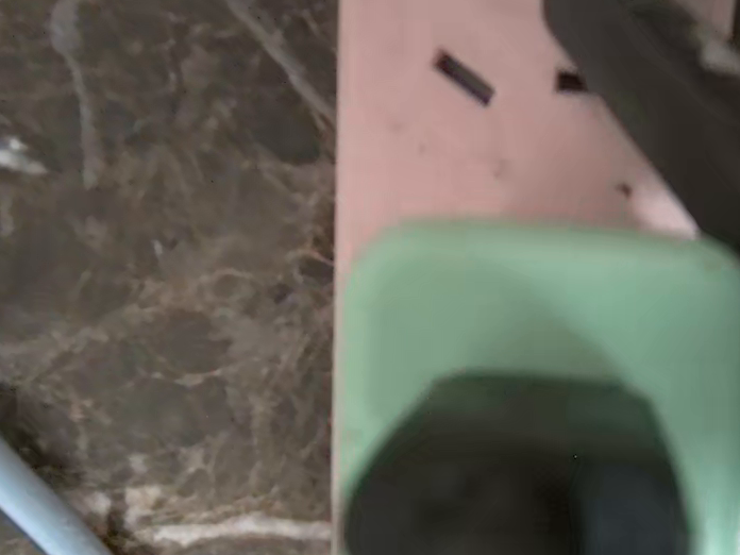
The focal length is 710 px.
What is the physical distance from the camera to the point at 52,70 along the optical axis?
0.13m

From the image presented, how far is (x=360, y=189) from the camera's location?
3.56 inches

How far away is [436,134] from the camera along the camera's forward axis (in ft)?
0.28

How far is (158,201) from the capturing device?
0.13 metres

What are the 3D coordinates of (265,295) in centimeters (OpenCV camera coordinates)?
(-1.6, 0.3, 12.4)

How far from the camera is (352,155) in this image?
0.09 meters

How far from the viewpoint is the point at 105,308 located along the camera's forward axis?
0.433 ft

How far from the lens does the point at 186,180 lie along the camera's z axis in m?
0.13

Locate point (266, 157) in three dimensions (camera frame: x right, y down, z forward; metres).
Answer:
(-0.015, -0.017, 0.122)

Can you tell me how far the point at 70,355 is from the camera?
0.442 feet

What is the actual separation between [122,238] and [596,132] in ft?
0.27

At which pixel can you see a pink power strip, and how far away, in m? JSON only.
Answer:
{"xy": [452, 28], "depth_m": 0.085}
